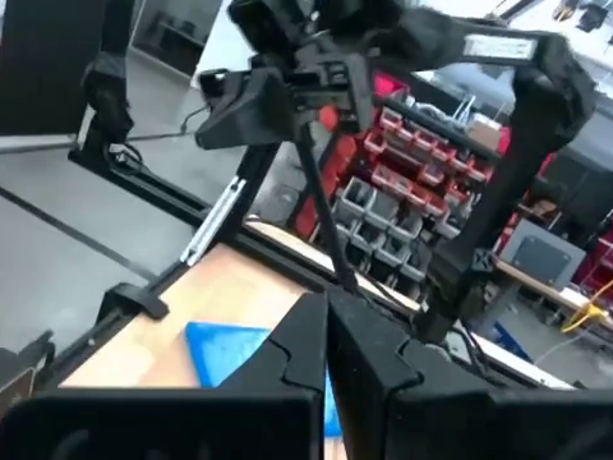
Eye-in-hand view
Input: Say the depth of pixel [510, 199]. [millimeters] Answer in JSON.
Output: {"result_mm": 573}
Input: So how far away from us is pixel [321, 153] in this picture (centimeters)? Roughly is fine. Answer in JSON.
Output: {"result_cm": 250}
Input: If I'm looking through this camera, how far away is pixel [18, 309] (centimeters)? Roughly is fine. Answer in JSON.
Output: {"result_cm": 140}
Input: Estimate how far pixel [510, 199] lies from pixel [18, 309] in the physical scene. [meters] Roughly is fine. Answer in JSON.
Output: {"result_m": 1.56}
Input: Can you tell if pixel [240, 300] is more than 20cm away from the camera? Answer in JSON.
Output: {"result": true}
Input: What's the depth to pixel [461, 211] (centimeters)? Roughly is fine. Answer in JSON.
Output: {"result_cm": 213}
